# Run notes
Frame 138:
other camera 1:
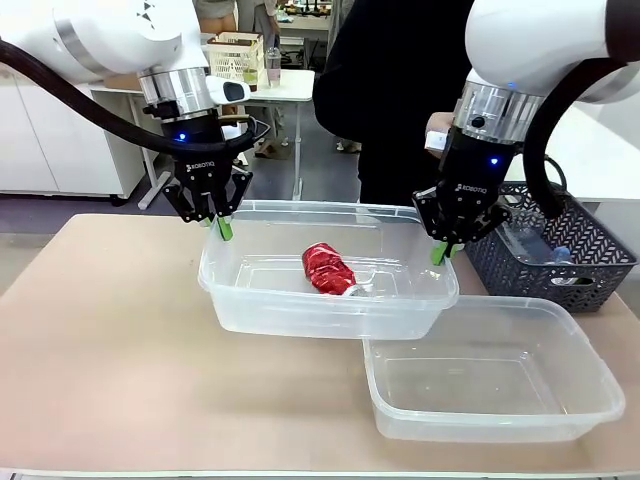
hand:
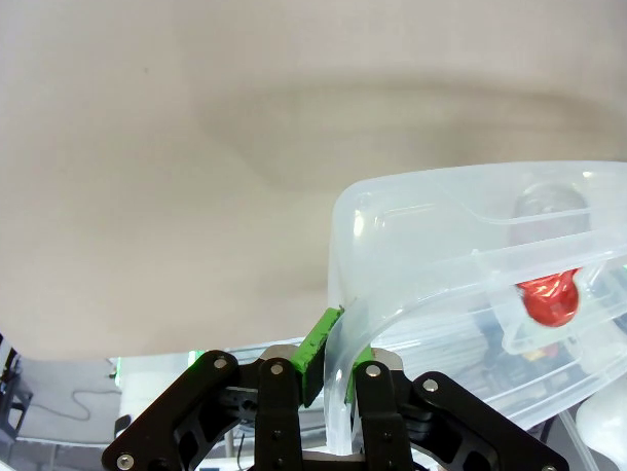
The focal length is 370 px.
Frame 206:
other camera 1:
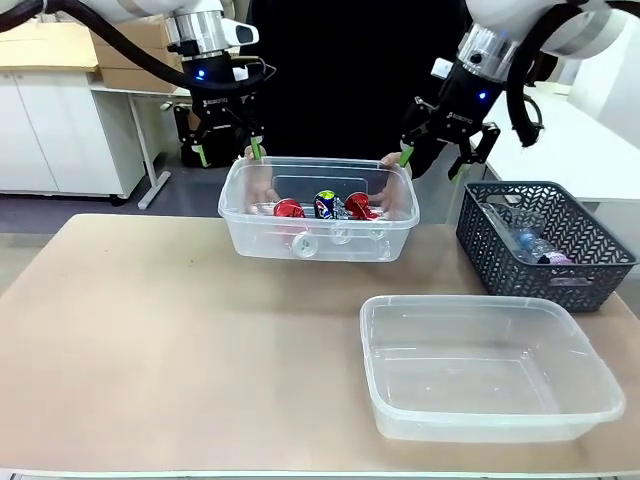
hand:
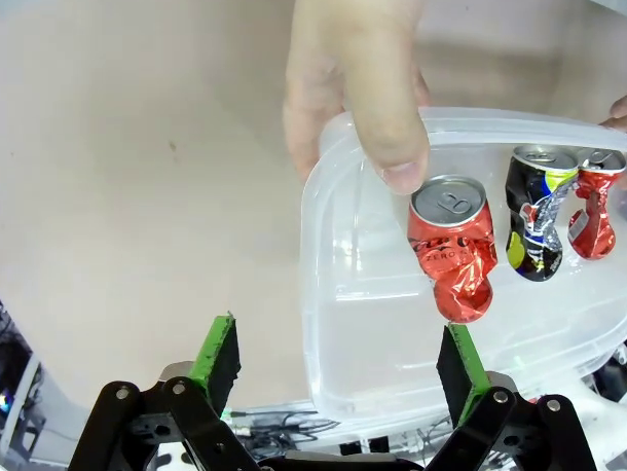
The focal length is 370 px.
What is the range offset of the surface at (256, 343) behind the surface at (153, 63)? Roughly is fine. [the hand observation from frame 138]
208 millimetres
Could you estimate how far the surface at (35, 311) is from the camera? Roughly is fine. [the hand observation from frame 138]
365 millimetres
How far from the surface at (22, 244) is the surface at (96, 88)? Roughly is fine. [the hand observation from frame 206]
219 millimetres
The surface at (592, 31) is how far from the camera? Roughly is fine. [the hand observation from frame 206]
295 millimetres
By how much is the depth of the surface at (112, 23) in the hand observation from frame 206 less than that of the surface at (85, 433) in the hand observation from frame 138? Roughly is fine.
2000 millimetres
